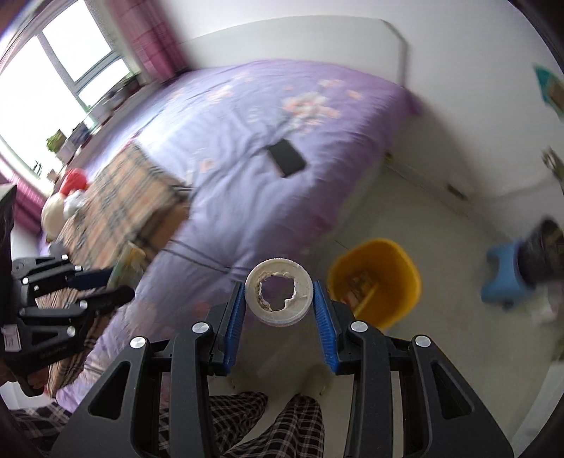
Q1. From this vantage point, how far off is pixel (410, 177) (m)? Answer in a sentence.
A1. From the lens, pixel (410, 177) is about 0.974 metres away.

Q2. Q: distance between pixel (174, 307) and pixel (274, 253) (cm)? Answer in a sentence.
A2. The distance of pixel (174, 307) from pixel (274, 253) is about 27.2 centimetres.

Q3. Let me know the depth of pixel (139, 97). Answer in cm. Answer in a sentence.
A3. Along the camera's viewing axis, pixel (139, 97) is 135.3 centimetres out.

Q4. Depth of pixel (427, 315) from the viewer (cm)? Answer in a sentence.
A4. Along the camera's viewing axis, pixel (427, 315) is 69.8 centimetres out.

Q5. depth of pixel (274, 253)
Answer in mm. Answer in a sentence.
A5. Pixel (274, 253) sits 487 millimetres from the camera.

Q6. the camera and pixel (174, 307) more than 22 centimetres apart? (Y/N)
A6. Y

